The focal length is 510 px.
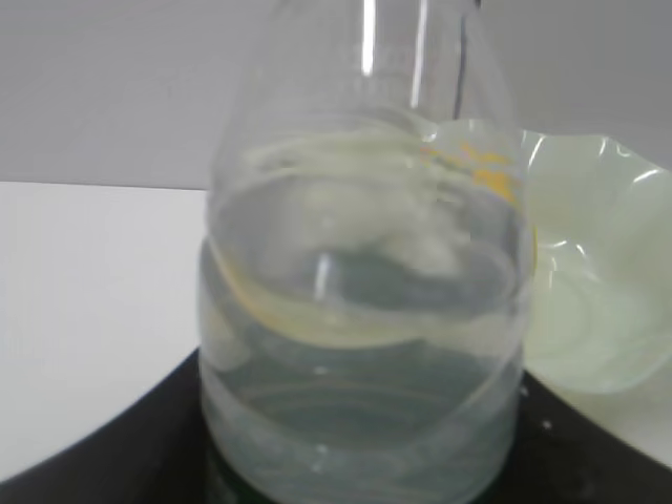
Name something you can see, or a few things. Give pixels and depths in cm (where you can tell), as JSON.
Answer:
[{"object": "plate", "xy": [599, 285], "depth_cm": 25.6}, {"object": "bottle", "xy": [362, 316]}]

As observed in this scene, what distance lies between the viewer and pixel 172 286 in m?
0.25

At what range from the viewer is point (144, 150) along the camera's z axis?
33.7 cm

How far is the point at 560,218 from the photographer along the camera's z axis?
28.8 cm

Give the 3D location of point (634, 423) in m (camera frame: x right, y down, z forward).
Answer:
(0.106, 0.068, 0.185)

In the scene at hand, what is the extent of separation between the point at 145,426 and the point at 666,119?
0.34 m

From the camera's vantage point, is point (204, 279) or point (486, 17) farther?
point (486, 17)

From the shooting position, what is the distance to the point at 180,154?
33.7cm

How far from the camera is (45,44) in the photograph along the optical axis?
30.3 cm

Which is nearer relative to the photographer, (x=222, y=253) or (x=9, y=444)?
(x=9, y=444)

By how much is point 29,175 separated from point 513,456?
35.8 cm

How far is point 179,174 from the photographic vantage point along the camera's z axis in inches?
13.54

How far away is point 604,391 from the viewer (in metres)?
0.19

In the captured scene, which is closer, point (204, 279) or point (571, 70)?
point (204, 279)

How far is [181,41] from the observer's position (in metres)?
0.30

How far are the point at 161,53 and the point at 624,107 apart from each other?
0.28m

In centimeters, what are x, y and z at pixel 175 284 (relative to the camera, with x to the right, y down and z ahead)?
(-7.6, 2.4, 24.7)
